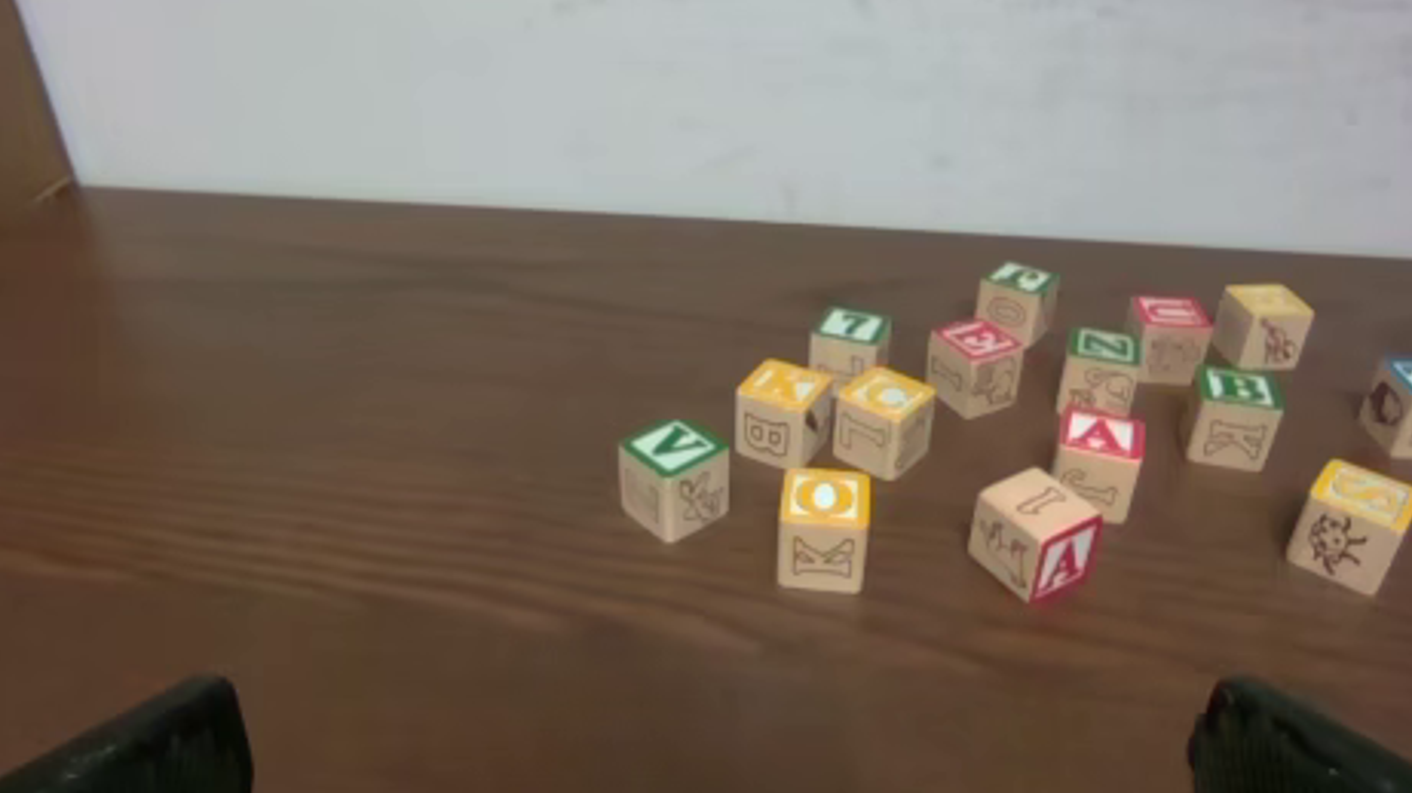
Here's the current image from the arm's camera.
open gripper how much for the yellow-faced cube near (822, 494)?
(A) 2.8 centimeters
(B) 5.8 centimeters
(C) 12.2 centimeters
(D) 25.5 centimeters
A
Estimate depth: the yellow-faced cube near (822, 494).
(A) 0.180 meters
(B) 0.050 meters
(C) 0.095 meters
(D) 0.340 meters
D
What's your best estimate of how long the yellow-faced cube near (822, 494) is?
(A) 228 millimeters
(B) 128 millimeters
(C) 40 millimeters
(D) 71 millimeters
C
